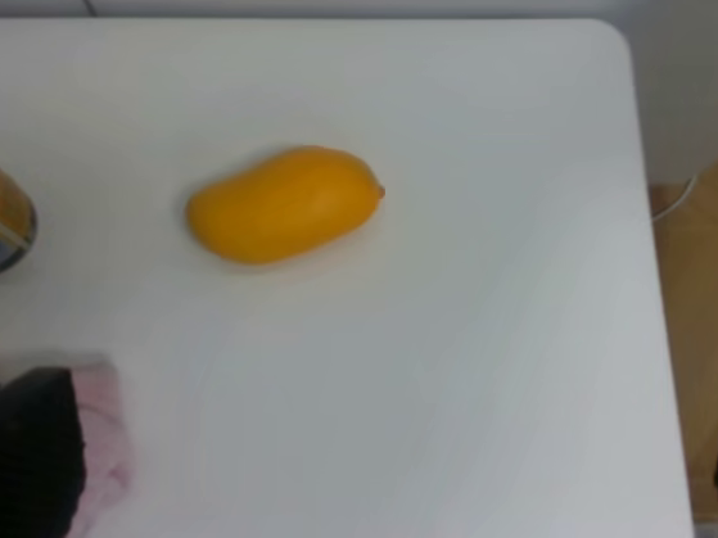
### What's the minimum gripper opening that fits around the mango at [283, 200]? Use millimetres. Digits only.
63

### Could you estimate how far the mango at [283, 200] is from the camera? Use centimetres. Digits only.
47.8

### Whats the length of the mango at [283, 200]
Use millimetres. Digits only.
115

